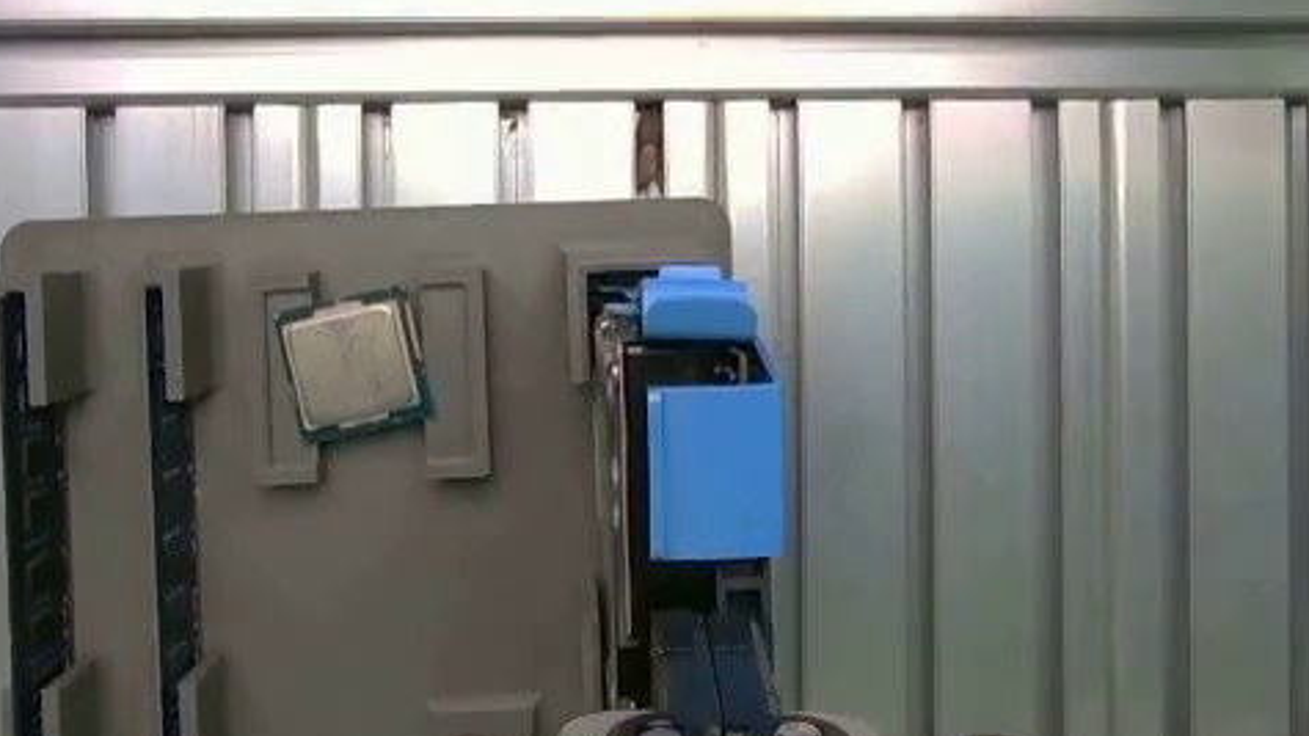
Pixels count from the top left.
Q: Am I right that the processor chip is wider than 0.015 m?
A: Yep.
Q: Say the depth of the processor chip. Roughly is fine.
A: 0.30 m.
